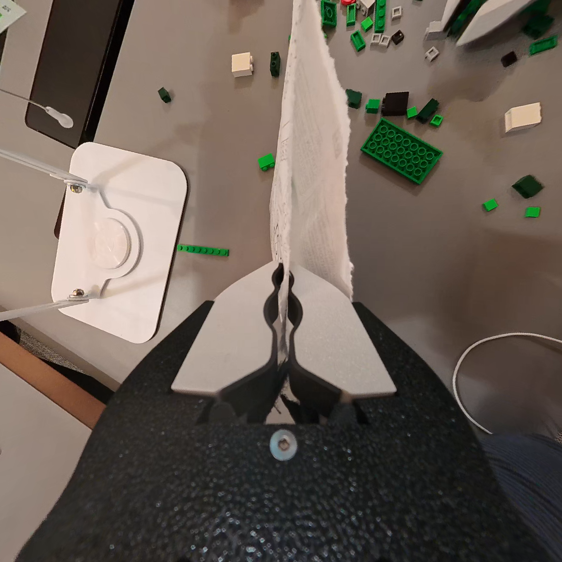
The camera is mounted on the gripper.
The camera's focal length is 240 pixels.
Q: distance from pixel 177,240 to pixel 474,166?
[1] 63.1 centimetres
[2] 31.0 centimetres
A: 2
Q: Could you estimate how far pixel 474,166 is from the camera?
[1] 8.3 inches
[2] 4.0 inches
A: 1
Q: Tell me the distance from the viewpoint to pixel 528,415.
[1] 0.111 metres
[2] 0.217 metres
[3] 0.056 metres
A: 2
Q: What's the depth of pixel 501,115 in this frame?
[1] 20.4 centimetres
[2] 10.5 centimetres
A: 1
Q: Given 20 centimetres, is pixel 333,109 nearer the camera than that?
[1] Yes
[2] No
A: 1
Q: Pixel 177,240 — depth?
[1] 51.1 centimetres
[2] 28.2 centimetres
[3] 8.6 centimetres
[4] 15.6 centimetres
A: 2
